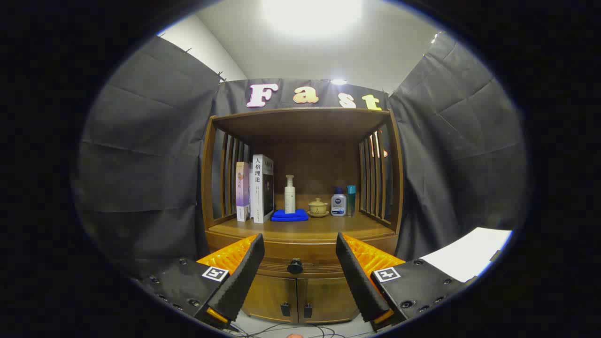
Point to a white pump bottle, then give the depth in mm. Return JSON. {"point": [289, 193], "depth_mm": 593}
In the actual world, the surface at column 224, row 217 is how far from the folded blue cloth seen at column 289, row 216? Use mm. Return JSON. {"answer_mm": 233}
Find a small lidded cup and give the pixel. Return JSON. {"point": [318, 207]}
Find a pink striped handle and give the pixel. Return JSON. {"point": null}
